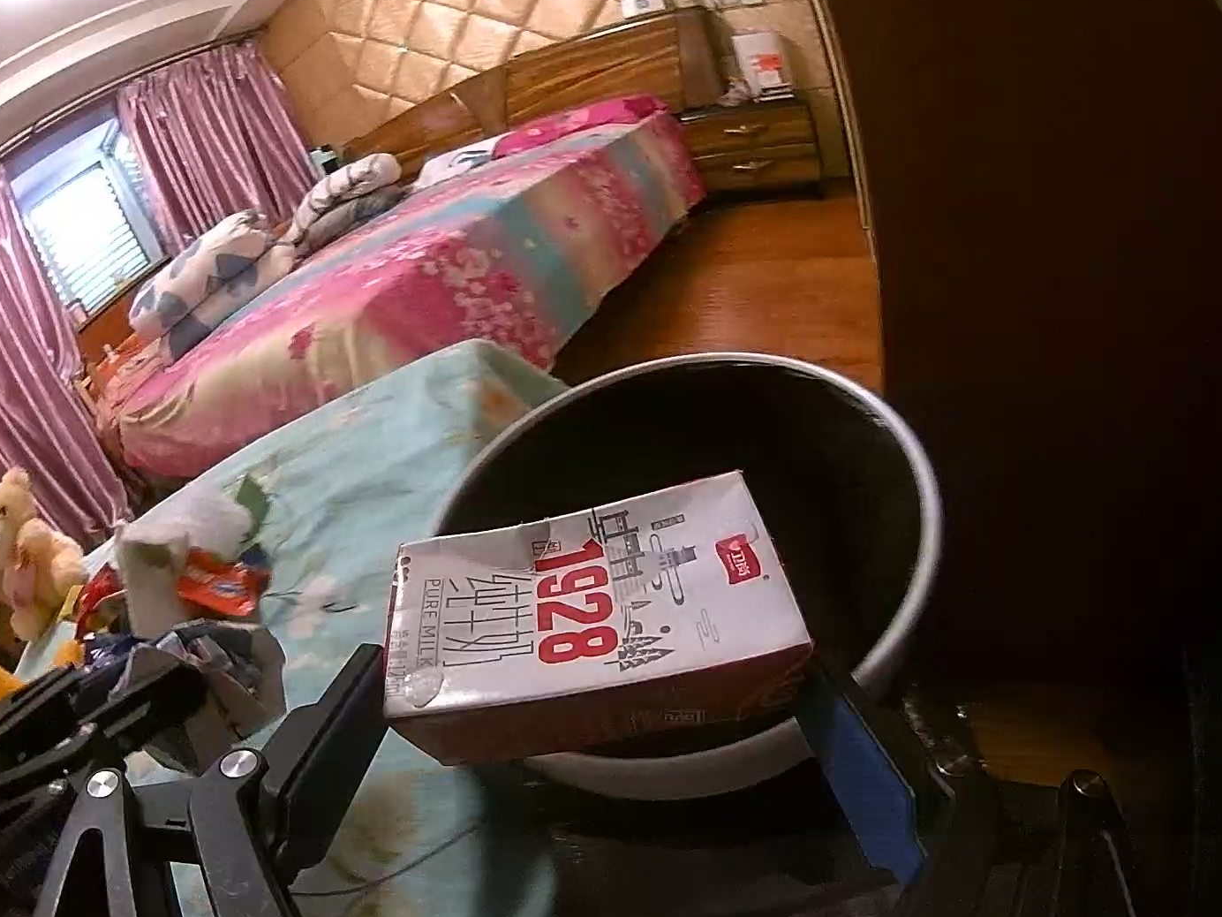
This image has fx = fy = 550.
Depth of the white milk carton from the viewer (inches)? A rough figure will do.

4 inches

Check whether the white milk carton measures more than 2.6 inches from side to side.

no

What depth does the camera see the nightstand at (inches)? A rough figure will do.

66 inches

